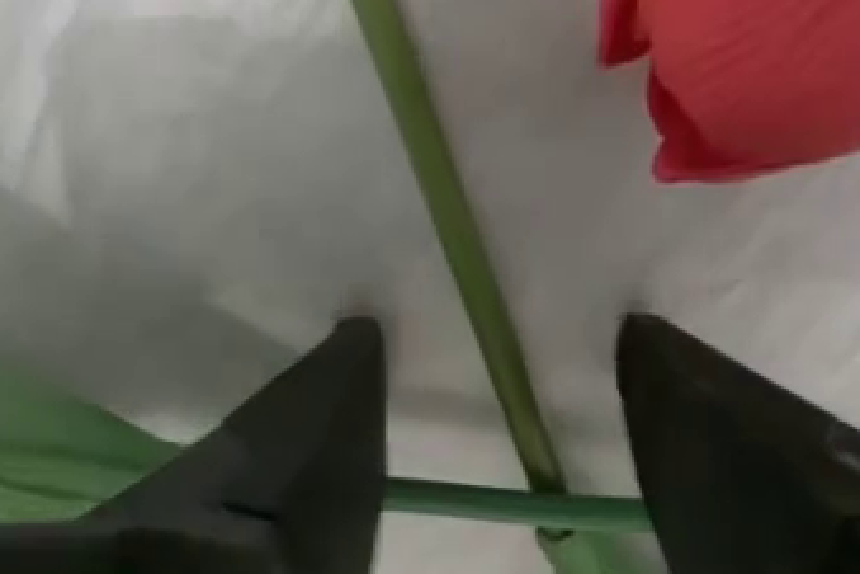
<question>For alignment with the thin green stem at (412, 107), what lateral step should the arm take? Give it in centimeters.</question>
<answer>Left: 1.2 centimeters.</answer>
